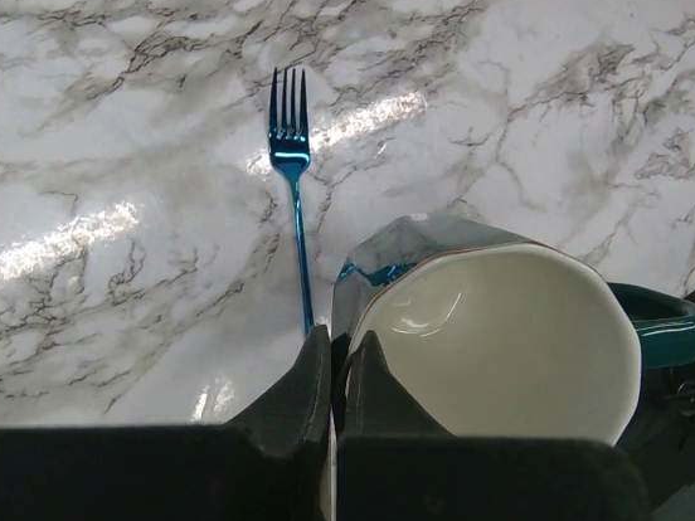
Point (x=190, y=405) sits 0.279 m from the camera.
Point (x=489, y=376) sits 0.172 m from the camera.
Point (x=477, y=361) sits 0.177 m from the camera.
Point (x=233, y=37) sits 0.286 m from the camera.
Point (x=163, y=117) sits 0.274 m from the camera.
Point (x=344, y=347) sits 0.125 m from the camera.
